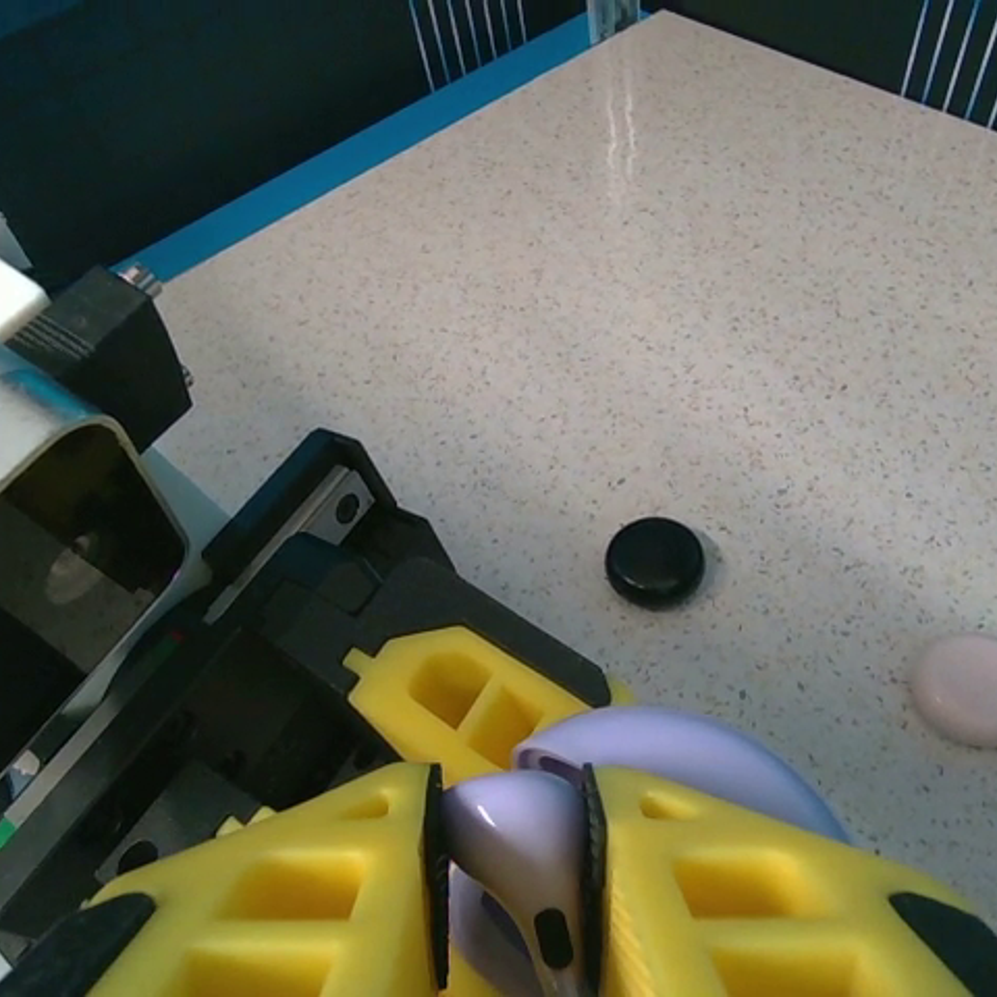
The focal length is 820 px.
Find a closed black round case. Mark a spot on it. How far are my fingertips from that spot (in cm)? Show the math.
Where the fingertips would meet: pixel (515, 808), depth ≈ 9.3 cm
Closed black round case: pixel (659, 561), depth ≈ 39.9 cm
Ahead = object depth - fingertip depth = 39.9 - 9.3 = 30.6 cm
Right of the fingertips ≈ 7.5 cm
Down from the fingertips ≈ -0.8 cm
Distance = √(ahead² + right² + down²) = √(30.6² + 7.5² + (-0.8)²) = 31.5 cm
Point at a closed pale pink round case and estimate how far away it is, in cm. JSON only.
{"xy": [975, 690], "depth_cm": 33.9}
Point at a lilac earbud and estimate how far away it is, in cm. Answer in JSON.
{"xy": [520, 831], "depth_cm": 8.0}
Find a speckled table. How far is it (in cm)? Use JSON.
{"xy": [833, 312], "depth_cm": 50.3}
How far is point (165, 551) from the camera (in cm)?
11.3
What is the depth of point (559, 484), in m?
0.460
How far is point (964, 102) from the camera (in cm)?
59.1
